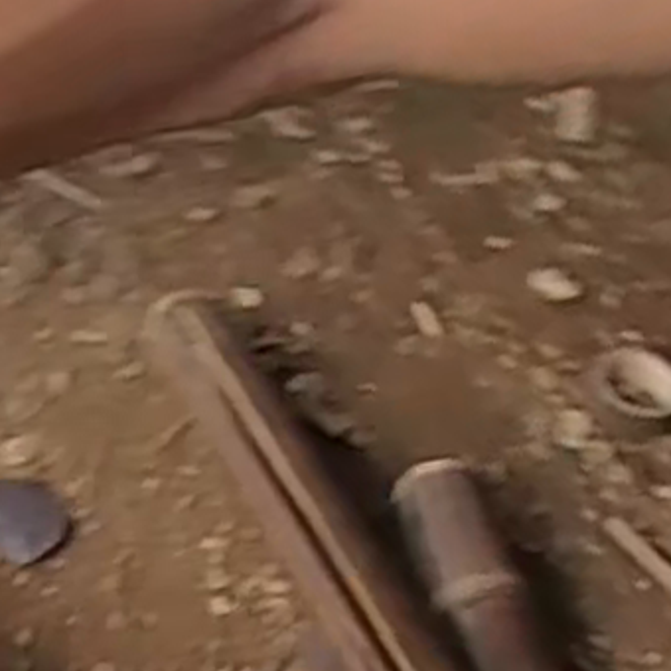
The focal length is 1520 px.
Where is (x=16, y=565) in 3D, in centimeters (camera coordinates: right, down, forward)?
(-18.4, 13.3, 86.4)

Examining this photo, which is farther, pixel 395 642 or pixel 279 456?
pixel 279 456

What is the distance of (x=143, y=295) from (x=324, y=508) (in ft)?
0.953

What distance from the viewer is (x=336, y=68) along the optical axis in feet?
0.986

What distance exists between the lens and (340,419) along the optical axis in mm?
937

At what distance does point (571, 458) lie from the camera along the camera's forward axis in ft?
3.131

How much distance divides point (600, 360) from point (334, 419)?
18.6cm

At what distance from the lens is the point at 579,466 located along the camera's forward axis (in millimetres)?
949

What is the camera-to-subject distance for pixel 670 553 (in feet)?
2.925

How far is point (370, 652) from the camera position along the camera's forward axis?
730 millimetres

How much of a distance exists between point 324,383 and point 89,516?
178 mm

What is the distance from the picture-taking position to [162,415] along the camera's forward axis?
93.7 centimetres

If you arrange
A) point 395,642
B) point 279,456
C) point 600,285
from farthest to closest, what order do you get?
point 600,285
point 279,456
point 395,642

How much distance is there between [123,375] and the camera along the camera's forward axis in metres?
0.962

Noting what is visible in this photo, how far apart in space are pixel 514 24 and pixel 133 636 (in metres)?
0.627

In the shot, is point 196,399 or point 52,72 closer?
point 52,72

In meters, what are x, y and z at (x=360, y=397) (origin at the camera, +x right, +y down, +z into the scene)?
(0.015, 0.039, 0.959)

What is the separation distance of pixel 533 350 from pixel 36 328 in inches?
12.71

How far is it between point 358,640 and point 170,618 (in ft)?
0.481

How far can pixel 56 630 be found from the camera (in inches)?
32.97

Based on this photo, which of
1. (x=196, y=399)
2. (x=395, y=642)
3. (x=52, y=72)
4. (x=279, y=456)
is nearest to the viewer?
(x=52, y=72)

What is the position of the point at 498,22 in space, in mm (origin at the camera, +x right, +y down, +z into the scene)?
(28, -54, 271)
